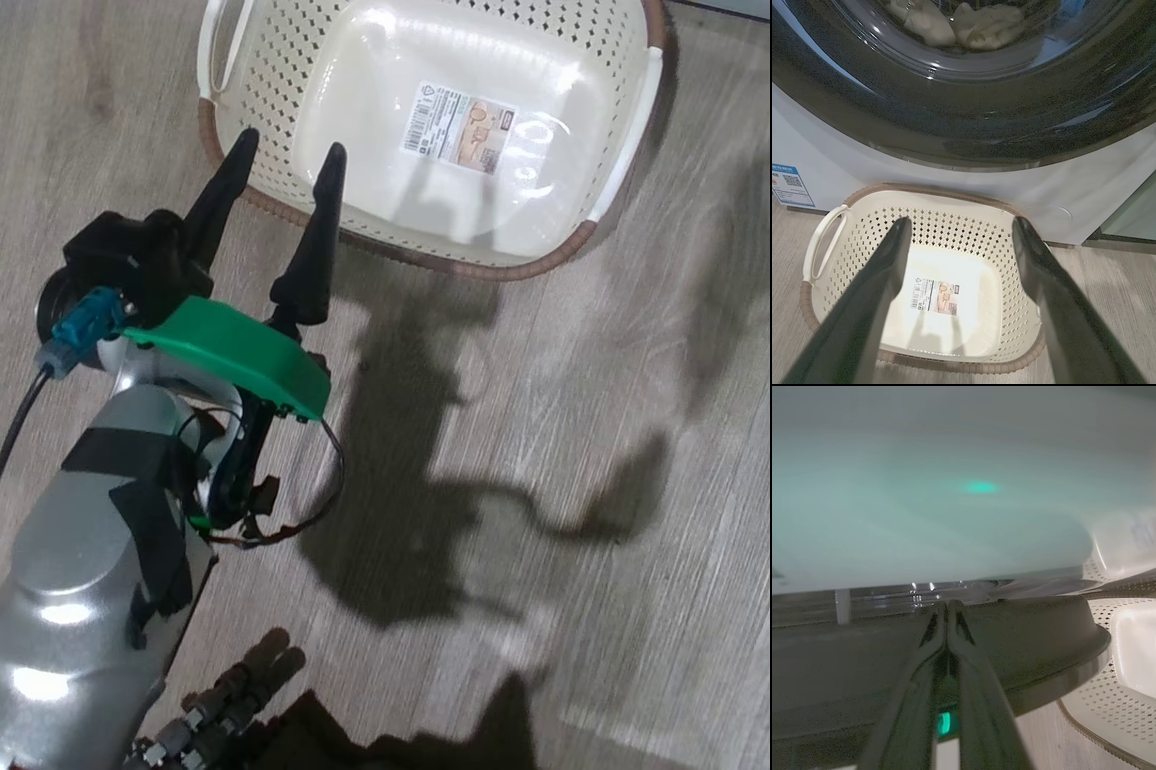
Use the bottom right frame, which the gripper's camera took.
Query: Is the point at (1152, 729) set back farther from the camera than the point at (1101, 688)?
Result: no
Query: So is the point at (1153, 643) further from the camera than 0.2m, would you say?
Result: yes
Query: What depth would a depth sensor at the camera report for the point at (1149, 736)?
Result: roughly 0.400m
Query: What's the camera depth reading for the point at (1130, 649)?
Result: roughly 0.505m
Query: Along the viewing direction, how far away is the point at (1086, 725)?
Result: roughly 0.444m
